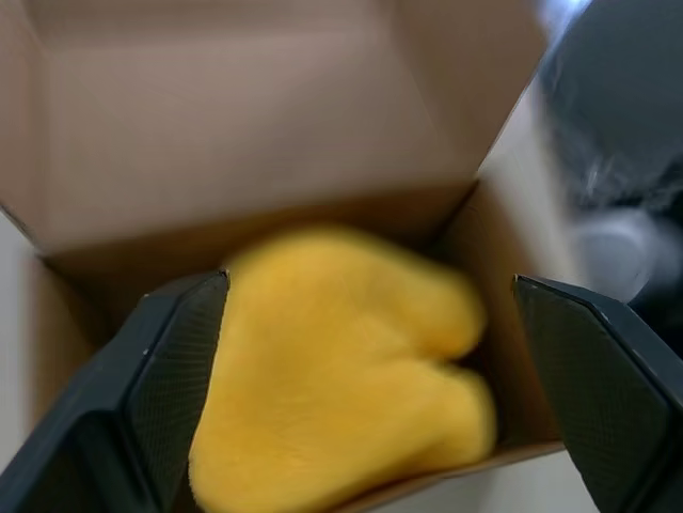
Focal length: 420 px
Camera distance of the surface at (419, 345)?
162 millimeters
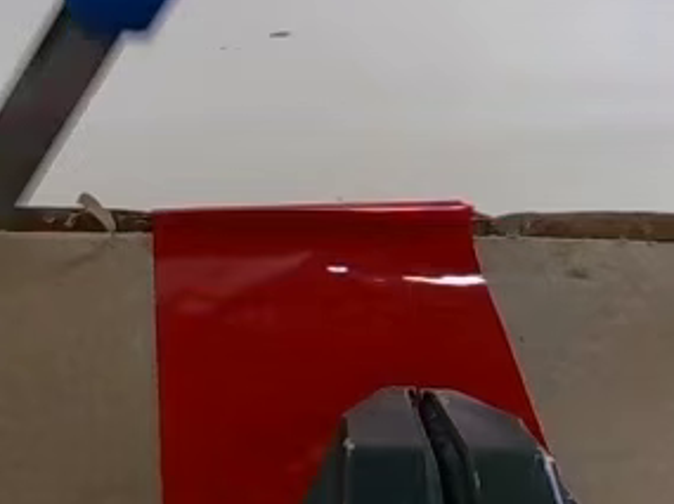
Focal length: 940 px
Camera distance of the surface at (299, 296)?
124 millimeters
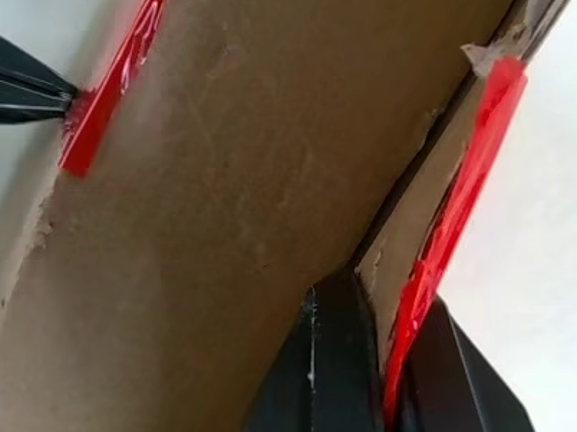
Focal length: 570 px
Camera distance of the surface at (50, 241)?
86 millimeters
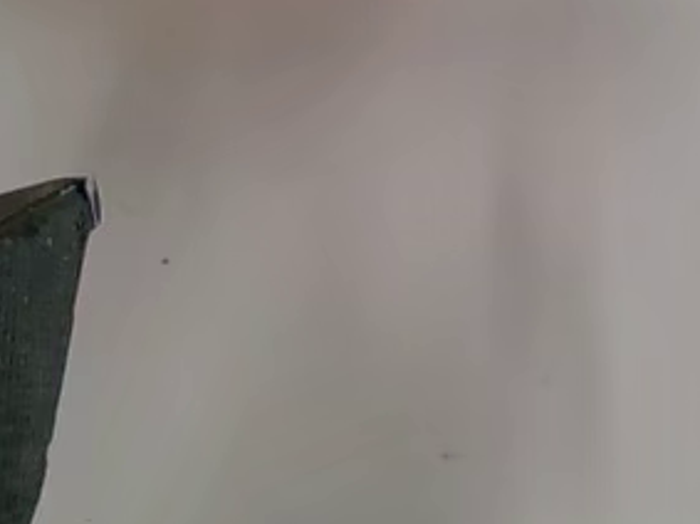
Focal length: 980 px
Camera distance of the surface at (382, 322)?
173 millimeters
